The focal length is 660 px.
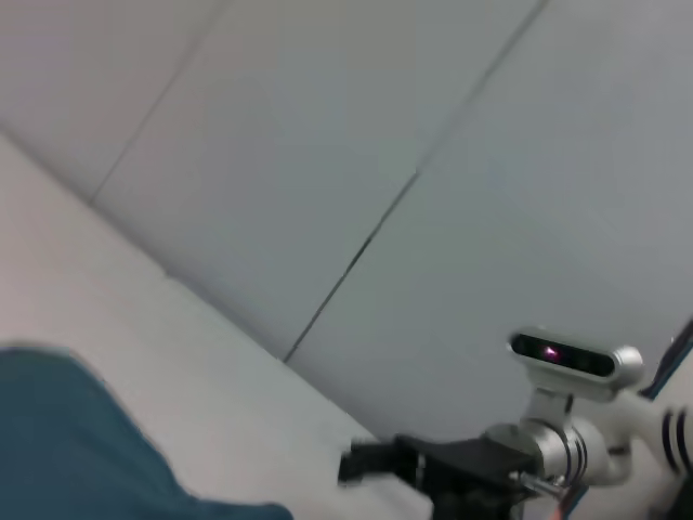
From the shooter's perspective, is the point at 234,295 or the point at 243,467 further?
the point at 234,295

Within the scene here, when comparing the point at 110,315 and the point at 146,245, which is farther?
the point at 146,245

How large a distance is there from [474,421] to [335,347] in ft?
0.691

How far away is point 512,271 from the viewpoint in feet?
2.834

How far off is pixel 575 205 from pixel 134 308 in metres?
0.554

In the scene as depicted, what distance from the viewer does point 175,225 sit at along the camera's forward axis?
0.977 m

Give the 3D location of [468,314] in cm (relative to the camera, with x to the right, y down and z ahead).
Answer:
(17.1, 6.7, 87.7)

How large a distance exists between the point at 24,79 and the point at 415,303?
702mm

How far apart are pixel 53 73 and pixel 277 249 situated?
0.456 m

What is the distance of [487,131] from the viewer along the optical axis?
0.874m

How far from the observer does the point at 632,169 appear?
0.832 meters

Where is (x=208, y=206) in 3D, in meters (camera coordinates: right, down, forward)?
(-0.192, -0.085, 0.967)

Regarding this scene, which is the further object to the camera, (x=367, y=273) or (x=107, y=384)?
(x=367, y=273)

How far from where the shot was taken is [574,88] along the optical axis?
850 mm

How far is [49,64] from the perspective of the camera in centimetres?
103.0

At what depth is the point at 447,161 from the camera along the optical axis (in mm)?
886

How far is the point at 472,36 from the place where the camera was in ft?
2.893
